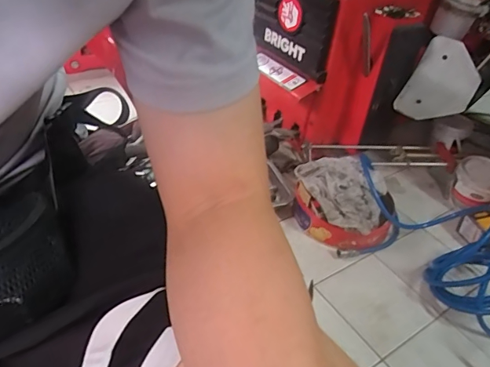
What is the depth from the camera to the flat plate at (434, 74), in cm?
116.2
